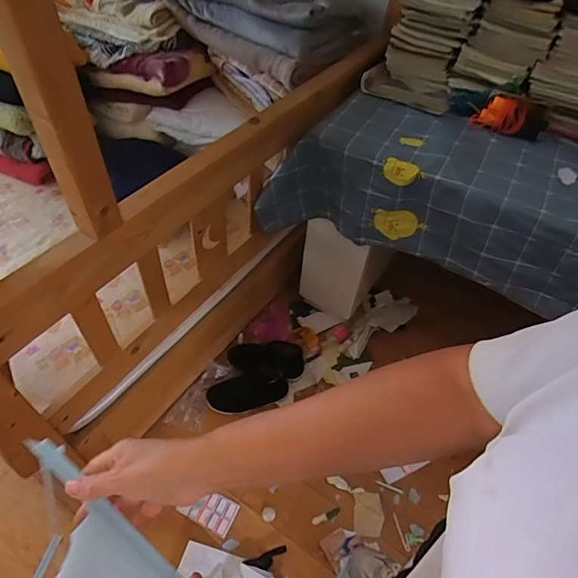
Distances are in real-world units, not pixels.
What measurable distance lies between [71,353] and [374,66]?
1194 mm

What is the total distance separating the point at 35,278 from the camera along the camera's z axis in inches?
27.96

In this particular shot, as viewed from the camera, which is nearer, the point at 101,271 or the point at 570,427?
the point at 570,427

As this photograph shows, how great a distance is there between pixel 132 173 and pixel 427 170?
3.697 feet

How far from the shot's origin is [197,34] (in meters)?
1.49

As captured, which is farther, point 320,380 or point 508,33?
point 320,380

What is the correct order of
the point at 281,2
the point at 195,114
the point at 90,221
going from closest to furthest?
the point at 90,221 < the point at 281,2 < the point at 195,114

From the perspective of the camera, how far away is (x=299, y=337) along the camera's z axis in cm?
159.7

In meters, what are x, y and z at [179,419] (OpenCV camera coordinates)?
(-0.353, 0.421, 1.373)

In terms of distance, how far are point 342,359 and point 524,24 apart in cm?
110.3

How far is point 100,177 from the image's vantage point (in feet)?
2.27

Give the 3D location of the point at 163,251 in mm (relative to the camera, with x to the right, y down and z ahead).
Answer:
(-420, -125, 1420)

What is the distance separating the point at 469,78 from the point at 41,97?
1.08 m

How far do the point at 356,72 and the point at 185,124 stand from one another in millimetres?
622

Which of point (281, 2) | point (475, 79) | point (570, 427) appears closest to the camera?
point (570, 427)

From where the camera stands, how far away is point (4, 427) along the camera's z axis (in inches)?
31.42

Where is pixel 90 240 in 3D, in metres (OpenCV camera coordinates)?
(-0.351, -0.086, 0.752)

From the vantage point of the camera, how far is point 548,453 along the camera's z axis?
0.21 metres

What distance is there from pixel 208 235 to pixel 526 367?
0.93m

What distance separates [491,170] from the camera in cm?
102.4

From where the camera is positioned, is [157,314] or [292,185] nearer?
[157,314]

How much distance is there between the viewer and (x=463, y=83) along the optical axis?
3.885 feet

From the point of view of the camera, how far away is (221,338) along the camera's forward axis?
1.55 metres
